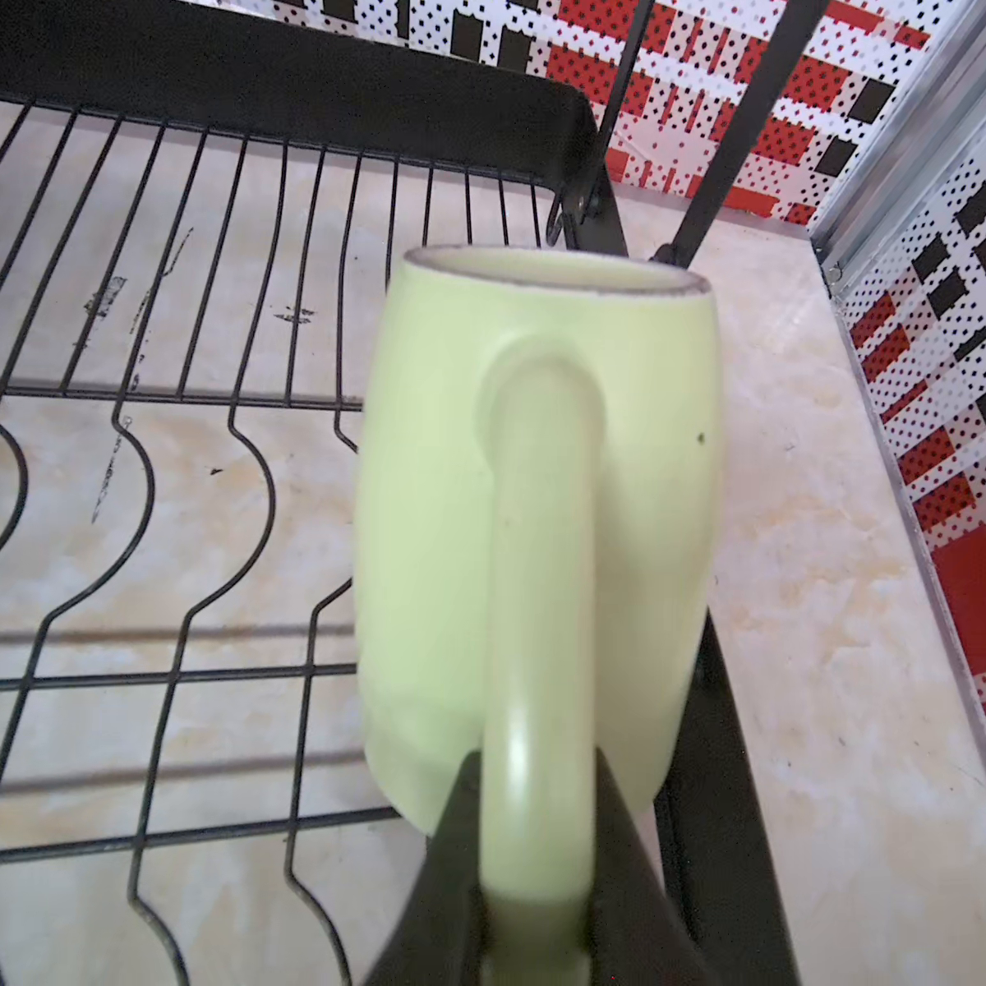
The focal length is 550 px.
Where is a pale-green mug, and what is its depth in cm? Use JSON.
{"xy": [541, 446], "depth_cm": 7.6}
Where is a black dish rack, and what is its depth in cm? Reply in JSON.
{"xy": [453, 114], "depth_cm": 28.0}
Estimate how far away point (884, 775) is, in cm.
21.2
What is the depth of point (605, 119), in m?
0.227
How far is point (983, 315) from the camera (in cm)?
32.2
